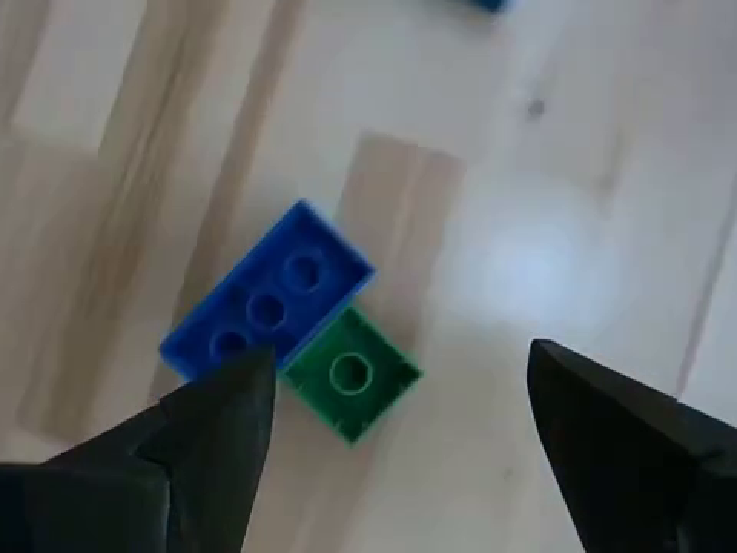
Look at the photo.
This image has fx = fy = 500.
When you look at this picture and think about how far things are from the camera, which would you say is nearer, the spot at <278, 443> or the spot at <243, 435>?
A. the spot at <278, 443> B. the spot at <243, 435>
Answer: B
Tell me: the spot at <28, 478> or the spot at <450, 492>, which is nearer the camera?
A. the spot at <28, 478> B. the spot at <450, 492>
Answer: A
Taking 400mm as the threshold, is the spot at <112, 397> beyond it from the camera?
A. Yes B. No
Answer: B
What is the direct line distance between the spot at <112, 397> and the spot at <450, 492>?
A. 121mm B. 244mm
Answer: A
What depth would a depth sensor at the camera report for the spot at <415, 238>?
A. 324mm B. 609mm C. 172mm
Answer: C
